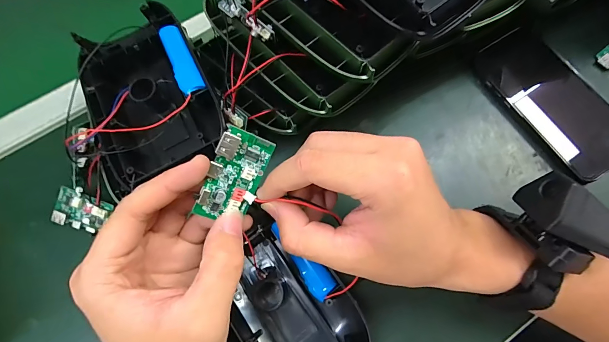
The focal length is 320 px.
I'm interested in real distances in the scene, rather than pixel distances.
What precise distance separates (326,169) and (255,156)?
53 mm

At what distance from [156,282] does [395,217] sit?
5.89 inches

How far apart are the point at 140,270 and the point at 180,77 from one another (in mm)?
145

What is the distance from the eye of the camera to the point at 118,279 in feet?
0.562

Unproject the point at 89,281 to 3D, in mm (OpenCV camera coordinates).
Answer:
(-107, 55, 168)

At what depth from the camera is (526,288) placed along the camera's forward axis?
18.7cm

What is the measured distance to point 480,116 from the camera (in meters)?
0.309

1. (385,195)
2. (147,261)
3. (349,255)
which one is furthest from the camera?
(147,261)

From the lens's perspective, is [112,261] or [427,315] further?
[427,315]

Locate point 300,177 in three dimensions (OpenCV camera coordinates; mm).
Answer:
(-1, 3, 164)

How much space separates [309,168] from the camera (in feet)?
0.528

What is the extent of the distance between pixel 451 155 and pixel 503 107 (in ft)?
0.245

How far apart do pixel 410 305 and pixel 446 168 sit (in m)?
0.129

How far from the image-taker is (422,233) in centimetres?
16.8

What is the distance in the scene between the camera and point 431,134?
31.3cm

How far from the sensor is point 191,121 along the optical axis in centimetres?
27.9

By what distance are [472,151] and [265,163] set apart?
21.5cm

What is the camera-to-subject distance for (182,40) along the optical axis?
266 mm

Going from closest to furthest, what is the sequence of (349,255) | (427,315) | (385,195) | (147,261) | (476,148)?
(385,195)
(349,255)
(147,261)
(427,315)
(476,148)

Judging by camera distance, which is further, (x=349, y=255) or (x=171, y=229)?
(x=171, y=229)

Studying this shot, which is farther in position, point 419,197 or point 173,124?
point 173,124

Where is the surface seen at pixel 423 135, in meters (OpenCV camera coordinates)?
(0.121, -0.036, 0.313)

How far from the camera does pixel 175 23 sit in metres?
0.272
